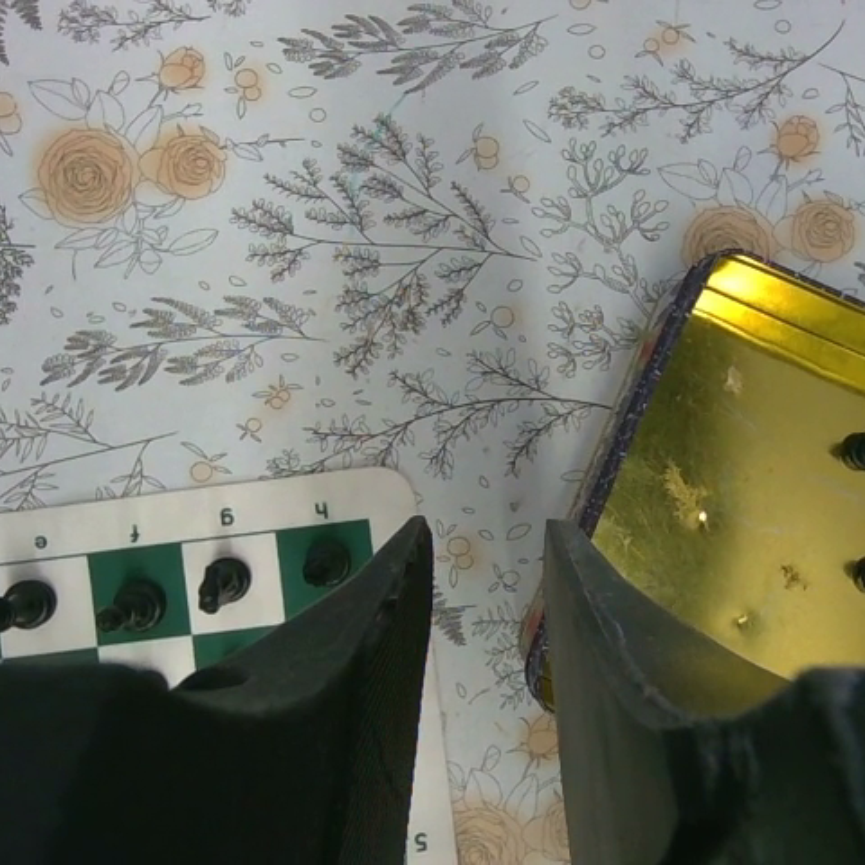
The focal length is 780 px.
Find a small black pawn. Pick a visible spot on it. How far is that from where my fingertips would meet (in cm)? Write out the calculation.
Where the fingertips would meet: at (489, 537), depth ≈ 14.9 cm
Small black pawn: at (134, 613), depth ≈ 28.8 cm
Forward = object depth - fingertip depth = 28.8 - 14.9 = 13.9 cm
Right of the fingertips ≈ -13.3 cm
Down from the fingertips ≈ 4.6 cm
Straight-line distance = sqrt(forward^2 + right^2 + down^2) = sqrt(13.9^2 + (-13.3)^2 + 4.6^2) = 19.8 cm
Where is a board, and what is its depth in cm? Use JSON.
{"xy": [80, 548], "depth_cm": 30.5}
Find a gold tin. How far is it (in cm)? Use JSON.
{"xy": [743, 518], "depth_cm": 31.4}
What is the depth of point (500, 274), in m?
0.32
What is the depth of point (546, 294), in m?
0.32
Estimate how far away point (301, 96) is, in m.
0.31
